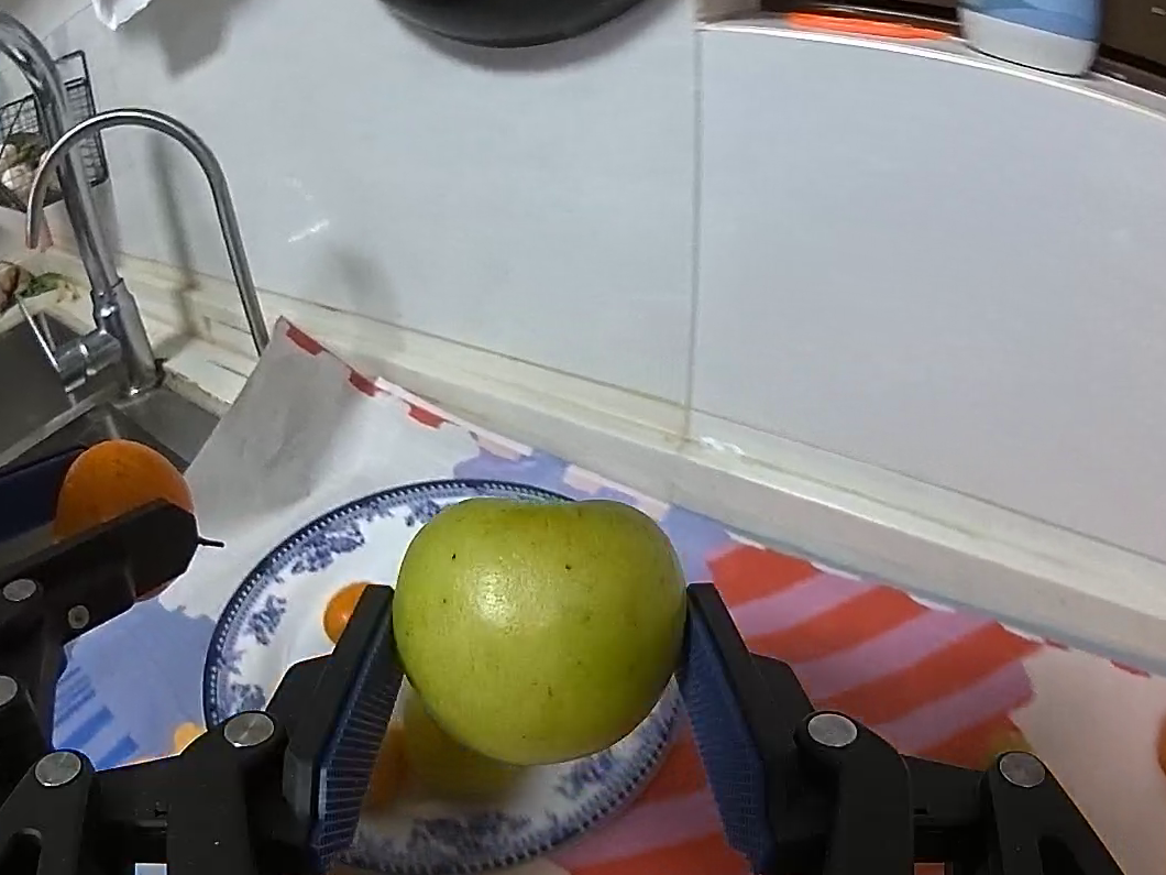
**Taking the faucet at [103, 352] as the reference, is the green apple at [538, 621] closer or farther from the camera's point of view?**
closer

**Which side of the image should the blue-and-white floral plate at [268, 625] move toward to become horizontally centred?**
right

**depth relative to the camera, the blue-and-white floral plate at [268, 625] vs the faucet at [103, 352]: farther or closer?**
closer

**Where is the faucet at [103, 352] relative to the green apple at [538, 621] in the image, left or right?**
left

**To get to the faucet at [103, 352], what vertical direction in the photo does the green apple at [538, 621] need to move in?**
up

